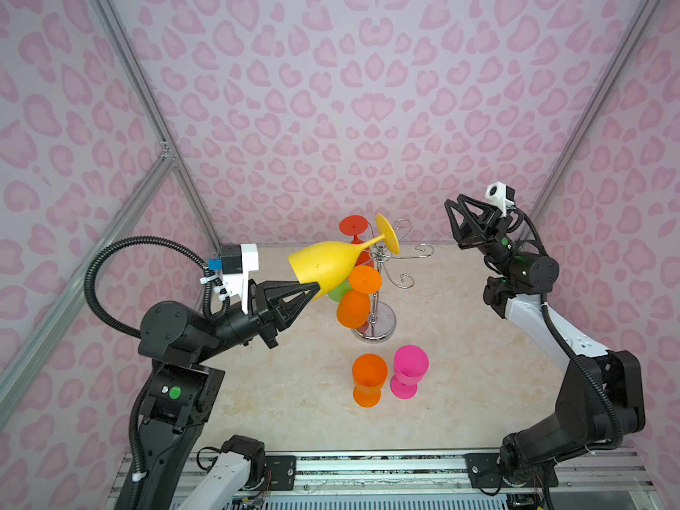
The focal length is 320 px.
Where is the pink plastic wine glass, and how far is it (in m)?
(410, 361), 0.761 m
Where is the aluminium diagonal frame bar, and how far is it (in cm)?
(13, 366), 51.0 cm
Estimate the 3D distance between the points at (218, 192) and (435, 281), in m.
0.81
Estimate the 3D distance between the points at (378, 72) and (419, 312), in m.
0.70
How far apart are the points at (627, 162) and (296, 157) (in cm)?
89.1
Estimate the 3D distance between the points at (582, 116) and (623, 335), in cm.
60.9
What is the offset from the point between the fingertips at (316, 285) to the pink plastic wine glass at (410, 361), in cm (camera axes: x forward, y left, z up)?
27.7, -19.2, -19.5
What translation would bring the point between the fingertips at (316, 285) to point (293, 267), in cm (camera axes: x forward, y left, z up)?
-1.0, 3.4, 2.7
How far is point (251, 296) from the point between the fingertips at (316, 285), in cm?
9.6
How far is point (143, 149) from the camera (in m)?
0.84
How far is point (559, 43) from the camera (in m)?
0.77
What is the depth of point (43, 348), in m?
0.54
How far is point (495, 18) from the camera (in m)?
0.74
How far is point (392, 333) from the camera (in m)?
0.98
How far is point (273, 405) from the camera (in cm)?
85.2
